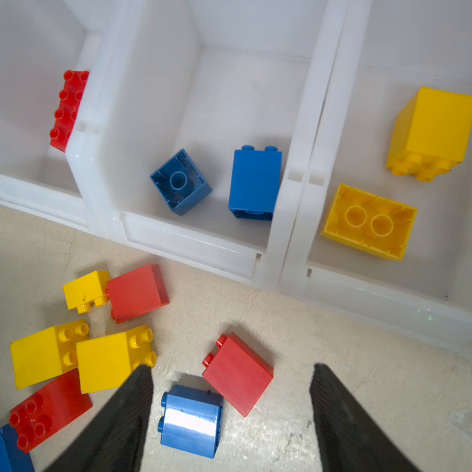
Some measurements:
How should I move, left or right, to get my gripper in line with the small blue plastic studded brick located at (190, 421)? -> left
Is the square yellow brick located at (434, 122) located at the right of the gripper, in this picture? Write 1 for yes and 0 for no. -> 1
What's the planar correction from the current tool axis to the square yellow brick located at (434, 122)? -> right 12.3cm and up 7.1cm
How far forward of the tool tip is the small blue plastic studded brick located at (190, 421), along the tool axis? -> 4.6cm
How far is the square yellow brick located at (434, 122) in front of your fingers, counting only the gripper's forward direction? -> 10.6cm
